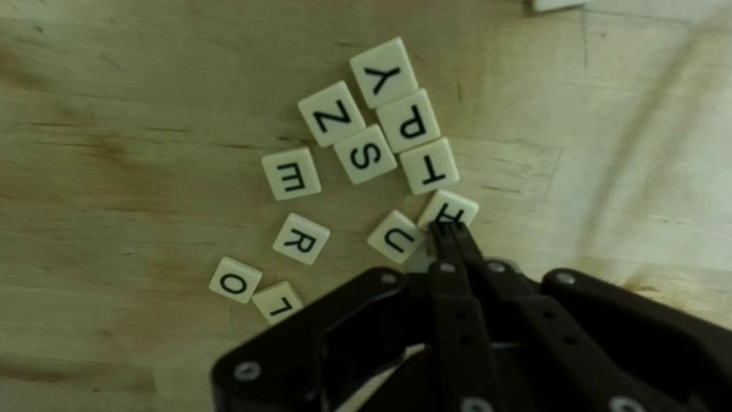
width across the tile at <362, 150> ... 18 mm.
